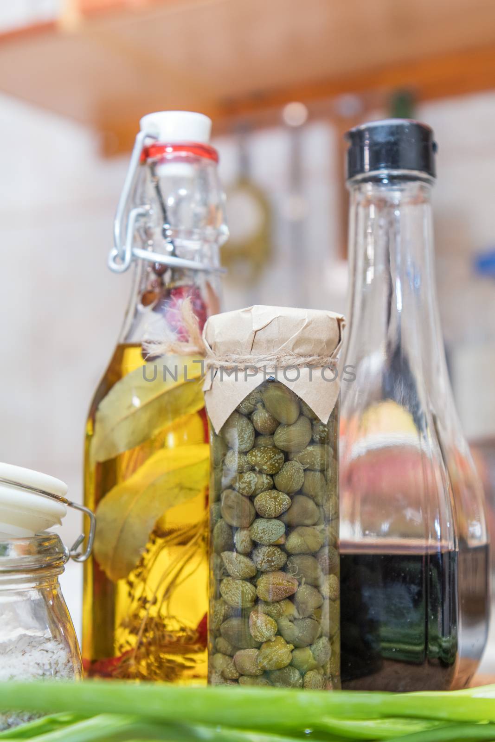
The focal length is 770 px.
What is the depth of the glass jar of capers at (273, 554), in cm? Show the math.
Endpoints: (275, 380), (273, 686)
Real size ≈ 11.7 cm
Apparent size = √((275 − 273)² + (686 − 380)²) = 306 px
Depth = focal length × real size ÷ apparent size = 770 × 11.7 ÷ 306 = 29.4 cm
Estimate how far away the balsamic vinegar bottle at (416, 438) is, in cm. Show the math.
Endpoints: (416, 122), (413, 690)
Real size ≈ 25.9 cm
Apparent size = √((416 − 413)² + (690 − 122)²) = 568 px
Depth = focal length × real size ÷ apparent size = 770 × 25.9 ÷ 568 = 35.1 cm
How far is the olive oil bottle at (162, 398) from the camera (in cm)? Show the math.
Endpoints: (166, 110), (137, 679)
Real size ≈ 27.3 cm
Apparent size = √((166 − 137)² + (679 − 110)²) = 570 px
Depth = focal length × real size ÷ apparent size = 770 × 27.3 ÷ 570 = 36.9 cm
